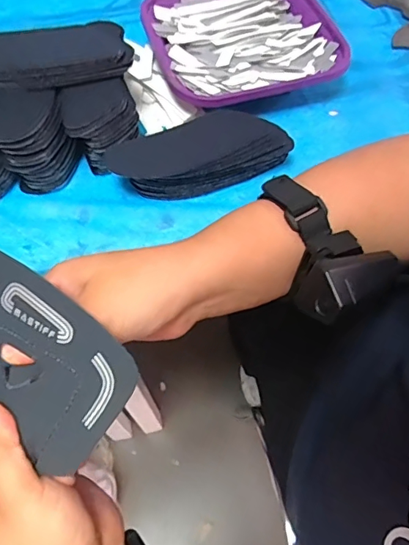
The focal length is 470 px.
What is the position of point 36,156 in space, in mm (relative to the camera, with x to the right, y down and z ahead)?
(-139, -97, 397)

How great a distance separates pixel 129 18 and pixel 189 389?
2.508ft

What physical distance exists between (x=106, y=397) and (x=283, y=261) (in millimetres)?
132

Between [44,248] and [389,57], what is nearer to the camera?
[44,248]

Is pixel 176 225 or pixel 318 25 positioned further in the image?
pixel 318 25

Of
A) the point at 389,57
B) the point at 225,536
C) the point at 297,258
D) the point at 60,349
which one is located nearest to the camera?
the point at 60,349

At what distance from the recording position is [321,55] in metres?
0.478

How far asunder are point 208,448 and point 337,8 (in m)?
0.875

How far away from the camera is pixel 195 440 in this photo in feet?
3.451

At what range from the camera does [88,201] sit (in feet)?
1.392

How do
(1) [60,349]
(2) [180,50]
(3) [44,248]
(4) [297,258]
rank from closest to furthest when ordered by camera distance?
(1) [60,349] → (4) [297,258] → (3) [44,248] → (2) [180,50]

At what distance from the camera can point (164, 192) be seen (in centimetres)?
41.6

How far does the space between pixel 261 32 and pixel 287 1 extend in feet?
0.191

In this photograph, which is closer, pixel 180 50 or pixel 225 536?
pixel 180 50

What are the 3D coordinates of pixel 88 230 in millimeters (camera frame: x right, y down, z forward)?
(-99, -36, 408)

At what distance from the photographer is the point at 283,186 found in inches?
11.62

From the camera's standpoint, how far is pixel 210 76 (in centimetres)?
45.2

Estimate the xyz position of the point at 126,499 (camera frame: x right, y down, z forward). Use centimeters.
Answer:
(-16.2, 47.6, 99.1)

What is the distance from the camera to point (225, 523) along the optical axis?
98.5cm

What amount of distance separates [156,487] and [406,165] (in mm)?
915

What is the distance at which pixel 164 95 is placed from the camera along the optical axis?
0.469m

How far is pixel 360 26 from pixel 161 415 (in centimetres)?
84.2

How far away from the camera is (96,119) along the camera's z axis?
397mm
